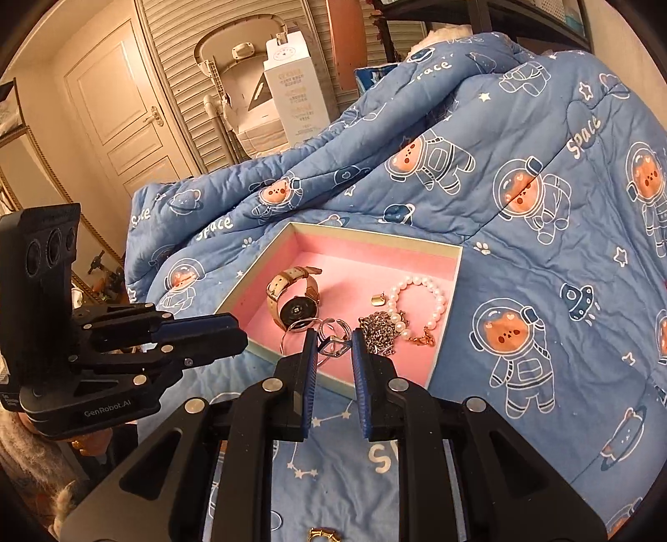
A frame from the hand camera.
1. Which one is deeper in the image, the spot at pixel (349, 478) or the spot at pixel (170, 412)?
spot at pixel (170, 412)
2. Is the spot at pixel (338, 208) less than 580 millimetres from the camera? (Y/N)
Y
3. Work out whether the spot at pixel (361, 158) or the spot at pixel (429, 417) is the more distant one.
spot at pixel (361, 158)
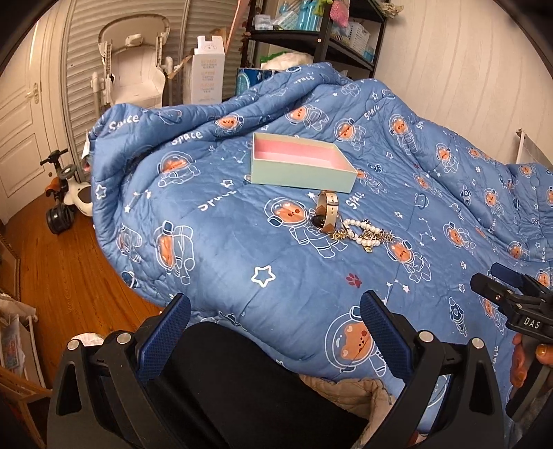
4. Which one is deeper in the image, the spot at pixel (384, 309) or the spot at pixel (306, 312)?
spot at pixel (306, 312)
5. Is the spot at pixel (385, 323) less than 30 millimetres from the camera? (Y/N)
N
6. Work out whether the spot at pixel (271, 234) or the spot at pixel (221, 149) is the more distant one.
spot at pixel (221, 149)
